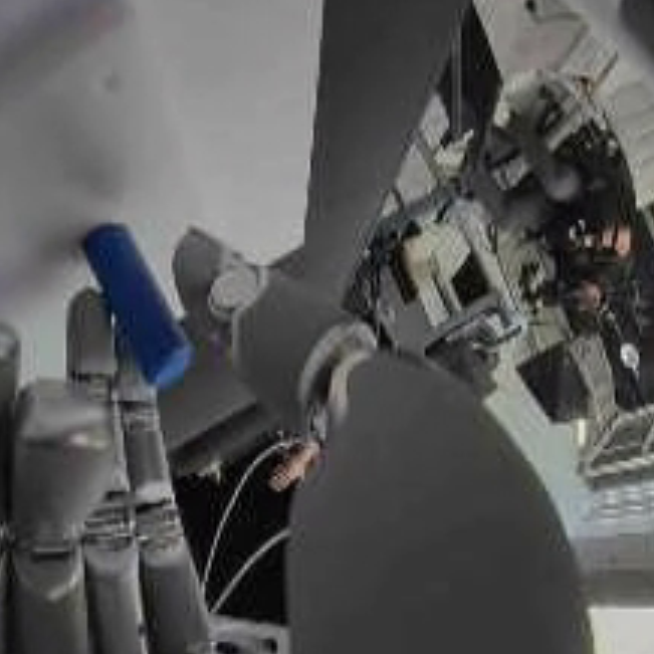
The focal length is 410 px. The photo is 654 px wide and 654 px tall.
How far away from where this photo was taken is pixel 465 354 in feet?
4.538

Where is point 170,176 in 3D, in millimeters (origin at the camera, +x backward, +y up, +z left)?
(-124, 41, 49)

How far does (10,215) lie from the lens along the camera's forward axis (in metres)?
0.084

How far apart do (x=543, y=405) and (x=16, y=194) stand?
3.229 metres

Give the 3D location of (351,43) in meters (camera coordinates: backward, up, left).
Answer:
(-0.129, 0.076, -0.011)

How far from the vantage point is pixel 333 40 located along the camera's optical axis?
12.3 cm

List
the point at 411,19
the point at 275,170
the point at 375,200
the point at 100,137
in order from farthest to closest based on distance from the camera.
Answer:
the point at 375,200 → the point at 275,170 → the point at 411,19 → the point at 100,137

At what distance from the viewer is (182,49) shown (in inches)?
3.58

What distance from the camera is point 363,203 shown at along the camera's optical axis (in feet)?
0.798

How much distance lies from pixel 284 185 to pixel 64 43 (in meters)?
0.114

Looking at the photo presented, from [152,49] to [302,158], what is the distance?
0.289ft

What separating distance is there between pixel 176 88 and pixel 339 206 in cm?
13.7

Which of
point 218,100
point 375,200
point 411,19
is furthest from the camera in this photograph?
point 375,200

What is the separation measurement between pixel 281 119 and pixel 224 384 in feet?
1.020

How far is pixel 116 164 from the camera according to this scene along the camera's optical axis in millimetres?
103

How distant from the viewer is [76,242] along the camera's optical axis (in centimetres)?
11.2

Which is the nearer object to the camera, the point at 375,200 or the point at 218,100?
the point at 218,100

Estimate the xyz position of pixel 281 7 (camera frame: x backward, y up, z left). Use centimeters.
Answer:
(-10.0, 7.0, 0.8)

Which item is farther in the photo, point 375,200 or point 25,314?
point 375,200

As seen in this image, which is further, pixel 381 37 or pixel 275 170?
pixel 275 170

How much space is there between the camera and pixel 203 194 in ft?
0.471

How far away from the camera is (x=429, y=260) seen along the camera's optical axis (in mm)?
1358

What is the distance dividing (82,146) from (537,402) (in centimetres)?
323.5
